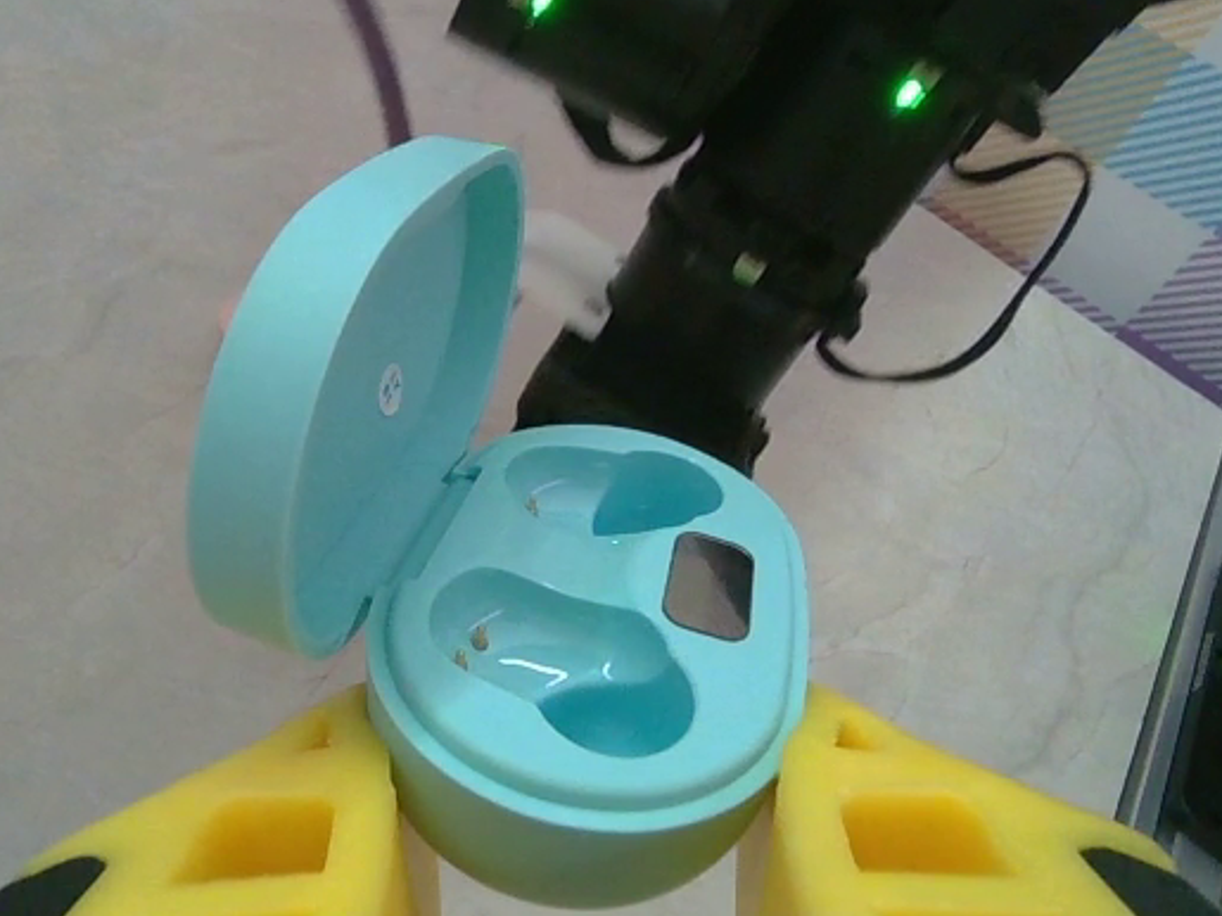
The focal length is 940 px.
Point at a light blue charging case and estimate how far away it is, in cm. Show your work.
Pixel: (554, 748)
Edges: (266, 257), (718, 858)
Size in pixels = √((718 - 266)² + (858 - 257)²) = 752 px
Physical size ≈ 5.8 cm
Distance from the camera = focal length × physical size / size in pixels = 940 × 5.8 / 752 = 7.2 cm
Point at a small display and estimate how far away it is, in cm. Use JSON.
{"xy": [713, 570], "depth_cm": 9.3}
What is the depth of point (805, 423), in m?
0.485
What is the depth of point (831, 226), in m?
0.229
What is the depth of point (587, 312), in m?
0.257
